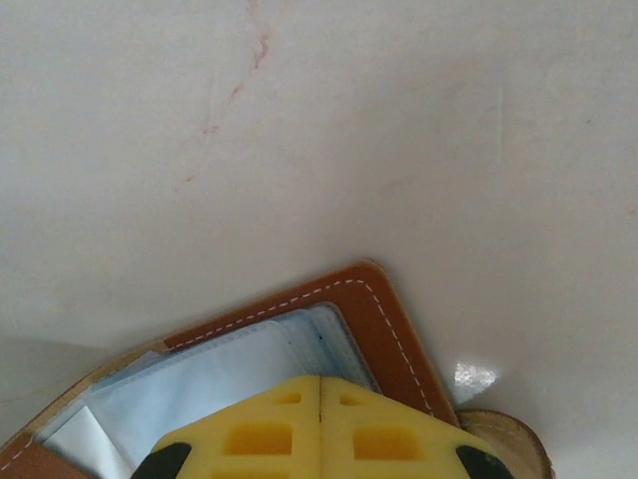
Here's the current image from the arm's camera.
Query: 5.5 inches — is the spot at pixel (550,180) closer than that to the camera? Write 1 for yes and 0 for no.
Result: 1
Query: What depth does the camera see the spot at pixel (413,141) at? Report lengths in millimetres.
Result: 81 millimetres
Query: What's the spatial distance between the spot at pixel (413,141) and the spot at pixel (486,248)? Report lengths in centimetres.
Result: 2.6 centimetres
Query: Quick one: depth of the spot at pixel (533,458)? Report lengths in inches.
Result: 3.4 inches
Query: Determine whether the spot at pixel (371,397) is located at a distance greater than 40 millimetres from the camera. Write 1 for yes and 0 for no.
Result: 1
